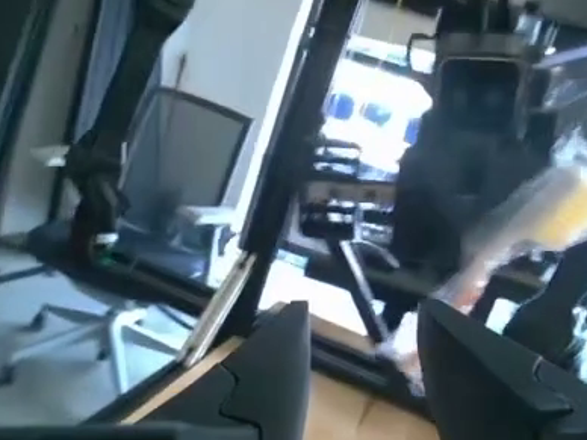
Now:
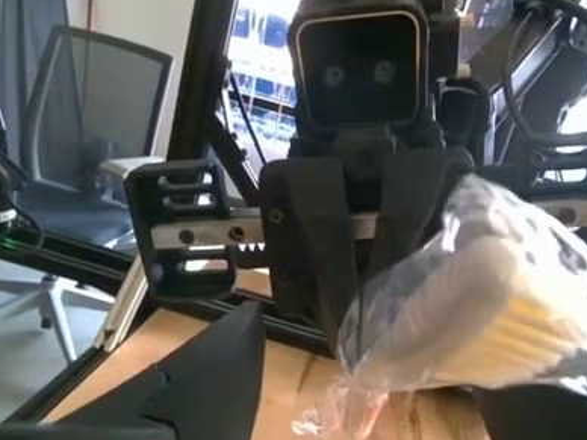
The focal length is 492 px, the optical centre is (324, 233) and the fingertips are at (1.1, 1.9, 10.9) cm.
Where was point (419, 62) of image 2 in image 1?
[519, 95]
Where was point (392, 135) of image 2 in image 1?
[494, 142]
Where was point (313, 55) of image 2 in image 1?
[449, 80]
